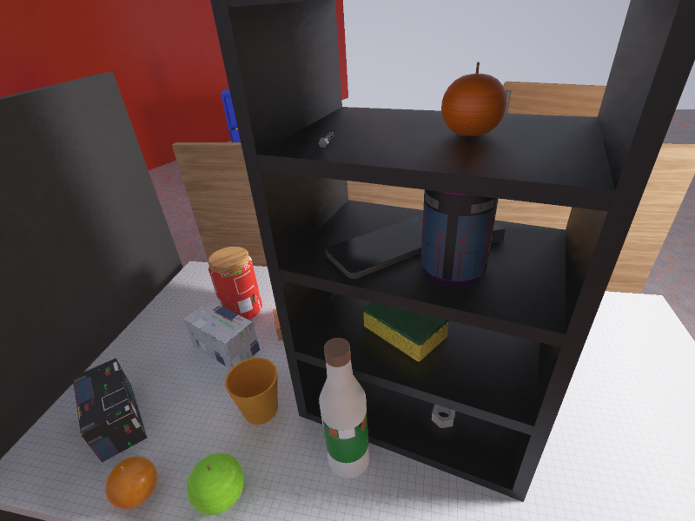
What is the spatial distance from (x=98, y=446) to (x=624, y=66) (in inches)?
30.95

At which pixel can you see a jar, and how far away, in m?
(235, 281), 0.776 m

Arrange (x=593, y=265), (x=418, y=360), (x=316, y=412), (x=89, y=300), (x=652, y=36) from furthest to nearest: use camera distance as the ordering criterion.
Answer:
(x=89, y=300) > (x=316, y=412) > (x=418, y=360) > (x=593, y=265) > (x=652, y=36)

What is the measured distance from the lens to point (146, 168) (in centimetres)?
92.9

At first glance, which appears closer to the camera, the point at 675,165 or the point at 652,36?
the point at 652,36

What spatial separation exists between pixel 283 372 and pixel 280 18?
0.557m

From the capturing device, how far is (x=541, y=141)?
0.372m

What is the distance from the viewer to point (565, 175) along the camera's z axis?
302 mm

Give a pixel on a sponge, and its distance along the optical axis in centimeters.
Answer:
(406, 329), 51.8 centimeters

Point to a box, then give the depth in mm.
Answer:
(221, 333), 704 mm

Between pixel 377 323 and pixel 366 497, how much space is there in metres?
0.234

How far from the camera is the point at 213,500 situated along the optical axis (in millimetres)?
490

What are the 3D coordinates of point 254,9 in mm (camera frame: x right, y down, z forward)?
(-83, -225, 351)

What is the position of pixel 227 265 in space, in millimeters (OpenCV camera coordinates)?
(-235, 9, 764)

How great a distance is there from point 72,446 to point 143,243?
46.4 centimetres

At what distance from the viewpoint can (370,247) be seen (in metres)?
0.481

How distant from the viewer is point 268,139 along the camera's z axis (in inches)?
15.93

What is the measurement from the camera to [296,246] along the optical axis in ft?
1.632

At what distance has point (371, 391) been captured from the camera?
0.652 meters

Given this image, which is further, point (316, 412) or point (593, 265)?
point (316, 412)
